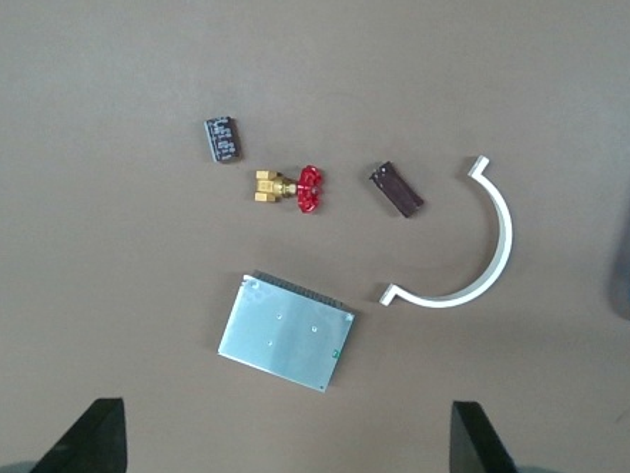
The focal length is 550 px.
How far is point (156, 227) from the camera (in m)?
0.646
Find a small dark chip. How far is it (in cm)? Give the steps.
Position in the image: (385, 177)
Opposite edges: (378, 167), (415, 212)
Apparent span = √((415 - 378)² + (212 - 167)²) = 58 px
Real span ≈ 6.5 cm
Distance from the camera = focal length · real span / apparent span = 550 · 6.5 / 58 = 61.6 cm
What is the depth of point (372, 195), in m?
0.631
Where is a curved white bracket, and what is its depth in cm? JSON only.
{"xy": [506, 231], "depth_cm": 60.6}
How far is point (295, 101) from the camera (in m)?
0.622
